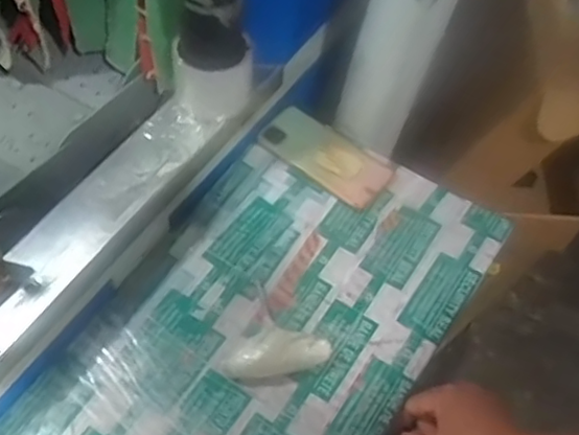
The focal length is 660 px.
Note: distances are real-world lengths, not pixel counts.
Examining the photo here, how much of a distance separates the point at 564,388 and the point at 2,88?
1332mm

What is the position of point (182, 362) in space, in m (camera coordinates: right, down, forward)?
(-0.112, 0.151, 0.672)

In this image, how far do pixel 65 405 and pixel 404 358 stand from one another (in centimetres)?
35.7

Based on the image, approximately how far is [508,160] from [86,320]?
721 mm

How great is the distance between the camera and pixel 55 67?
83.5cm

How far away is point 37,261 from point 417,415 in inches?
16.31

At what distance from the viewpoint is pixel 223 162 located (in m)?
0.825

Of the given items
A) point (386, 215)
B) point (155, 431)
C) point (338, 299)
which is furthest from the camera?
point (386, 215)

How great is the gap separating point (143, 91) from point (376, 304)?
0.357 meters

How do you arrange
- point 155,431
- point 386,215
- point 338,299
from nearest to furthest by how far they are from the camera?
point 155,431 → point 338,299 → point 386,215

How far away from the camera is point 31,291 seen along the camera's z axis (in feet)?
2.012

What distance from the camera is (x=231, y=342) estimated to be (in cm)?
68.7

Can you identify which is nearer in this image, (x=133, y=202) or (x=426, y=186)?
(x=133, y=202)

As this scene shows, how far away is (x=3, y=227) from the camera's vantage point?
25.54 inches

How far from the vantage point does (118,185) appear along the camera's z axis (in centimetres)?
69.7

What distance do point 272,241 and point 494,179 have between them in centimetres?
54.0

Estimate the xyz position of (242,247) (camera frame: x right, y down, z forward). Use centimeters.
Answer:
(-5.5, 3.5, 76.3)

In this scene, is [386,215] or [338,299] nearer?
[338,299]

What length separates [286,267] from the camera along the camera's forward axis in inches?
29.97

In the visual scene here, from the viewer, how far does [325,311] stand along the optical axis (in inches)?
28.81

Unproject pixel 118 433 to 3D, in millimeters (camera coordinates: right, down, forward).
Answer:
(-168, 212, 621)

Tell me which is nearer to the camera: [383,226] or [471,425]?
[471,425]

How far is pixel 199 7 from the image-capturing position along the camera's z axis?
0.663 m
